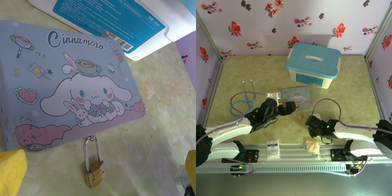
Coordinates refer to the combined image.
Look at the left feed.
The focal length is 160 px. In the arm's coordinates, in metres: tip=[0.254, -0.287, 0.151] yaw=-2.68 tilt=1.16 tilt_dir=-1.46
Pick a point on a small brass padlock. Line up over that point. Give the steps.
Small brass padlock: pixel (94, 171)
Going straight down, the gripper lands at: (34, 167)
Gap right in the picture ≈ 0.072 m
Gap up in the picture ≈ 0.000 m
Picture right, in the arm's axes = (cos(yaw), sin(yaw)) = (cos(-2.68), sin(-2.68)) = (-0.895, -0.445)
Picture up, in the arm's axes = (-sin(yaw), cos(yaw)) = (0.445, -0.895)
Move = gap right × picture right + gap up × picture up = 0.072 × (-0.895, -0.445) + 0.000 × (0.445, -0.895) = (-0.064, -0.032) m
Goal = tip + move = (0.254, -0.287) + (-0.064, -0.032) = (0.190, -0.319) m
Length of the move = √((-0.064)² + (-0.032)²) = 0.072 m
Lined up to begin with (within 0.02 m)? 0.072 ≥ 0.02, so no
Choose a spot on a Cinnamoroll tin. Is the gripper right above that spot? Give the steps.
Cinnamoroll tin: pixel (67, 86)
Going straight down, the gripper lands at: (34, 167)
Gap right in the picture ≈ -0.006 m (as if seen from straight overhead; perspective puts the point's pixel right of the landing spot)
Gap up in the picture ≈ 0.073 m
Picture right, in the arm's axes = (cos(yaw), sin(yaw)) = (cos(-2.68), sin(-2.68)) = (-0.895, -0.445)
Picture up, in the arm's axes = (-sin(yaw), cos(yaw)) = (0.445, -0.895)
Move = gap right × picture right + gap up × picture up = -0.006 × (-0.895, -0.445) + 0.073 × (0.445, -0.895) = (0.038, -0.063) m
Goal = tip + move = (0.254, -0.287) + (0.038, -0.063) = (0.292, -0.350) m
Length of the move = √(0.038² + (-0.063)²) = 0.074 m
Lined up (within 0.02 m)? 0.074 ≥ 0.02, so no
